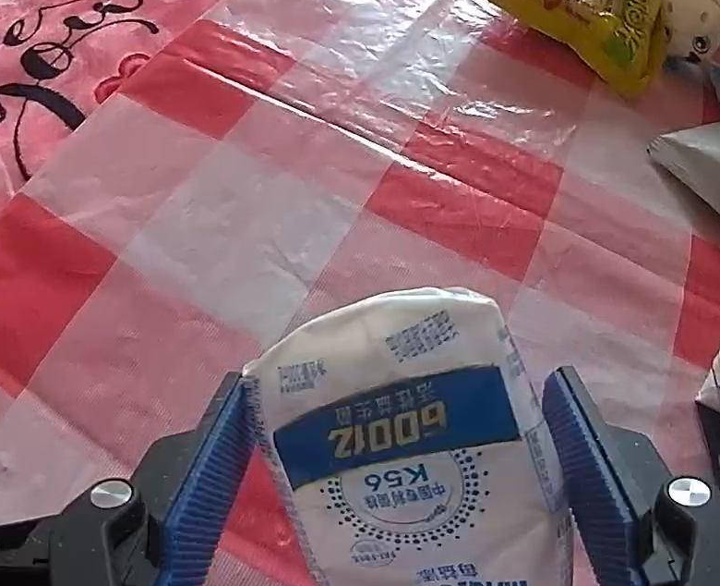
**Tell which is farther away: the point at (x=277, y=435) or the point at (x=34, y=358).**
point at (x=34, y=358)

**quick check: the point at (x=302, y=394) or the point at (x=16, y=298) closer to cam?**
point at (x=302, y=394)

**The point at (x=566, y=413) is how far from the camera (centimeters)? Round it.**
10

